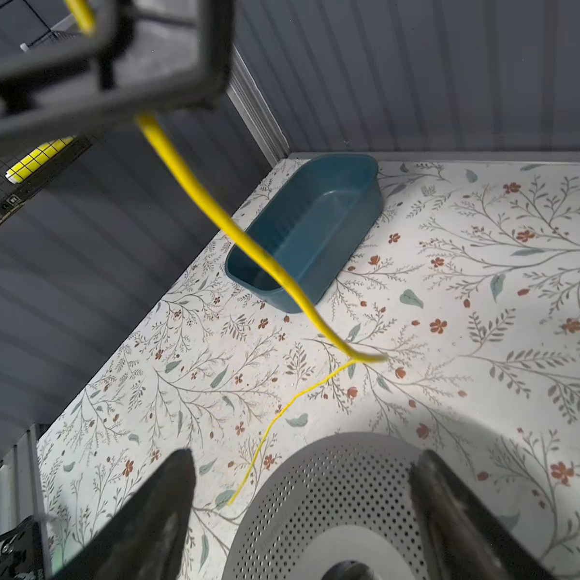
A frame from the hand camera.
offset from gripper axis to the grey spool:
right 26 millimeters, down 138 millimeters
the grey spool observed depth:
229 millimeters
